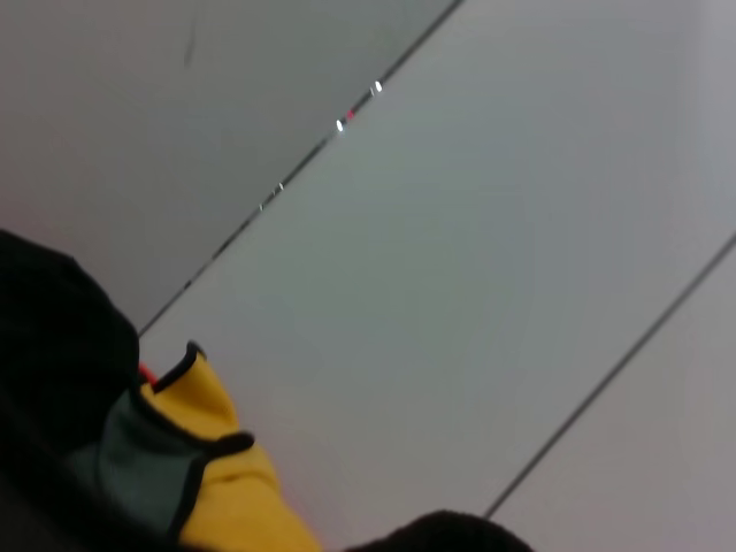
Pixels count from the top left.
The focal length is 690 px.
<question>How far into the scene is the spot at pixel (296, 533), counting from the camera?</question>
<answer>448 mm</answer>
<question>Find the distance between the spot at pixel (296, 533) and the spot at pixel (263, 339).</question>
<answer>249 mm</answer>
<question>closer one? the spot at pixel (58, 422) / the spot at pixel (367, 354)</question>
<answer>the spot at pixel (58, 422)</answer>
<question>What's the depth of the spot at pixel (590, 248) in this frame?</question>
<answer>545 mm</answer>
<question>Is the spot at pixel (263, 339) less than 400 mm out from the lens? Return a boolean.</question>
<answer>false</answer>
